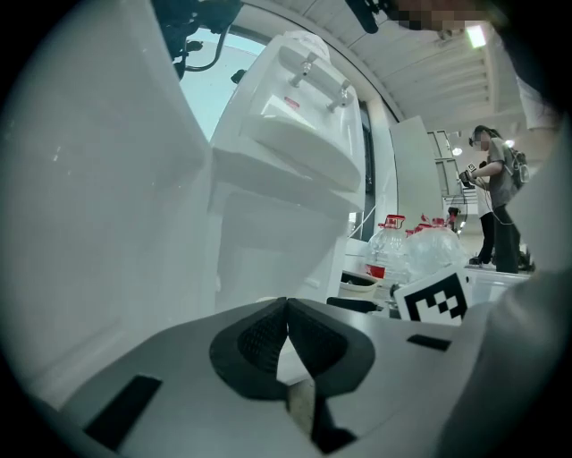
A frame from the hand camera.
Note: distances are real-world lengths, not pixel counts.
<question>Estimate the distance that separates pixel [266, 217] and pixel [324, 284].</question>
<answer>21.6 cm.</answer>
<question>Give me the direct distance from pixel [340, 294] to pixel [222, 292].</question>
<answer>31.4 cm.</answer>
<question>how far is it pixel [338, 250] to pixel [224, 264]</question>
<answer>27.2 cm.</answer>
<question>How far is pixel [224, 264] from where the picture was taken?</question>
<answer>31.6 cm.</answer>
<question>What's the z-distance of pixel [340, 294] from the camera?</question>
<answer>32.7 cm.</answer>
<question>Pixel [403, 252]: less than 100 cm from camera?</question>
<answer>Yes.</answer>
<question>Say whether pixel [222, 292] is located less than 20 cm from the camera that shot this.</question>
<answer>No.</answer>
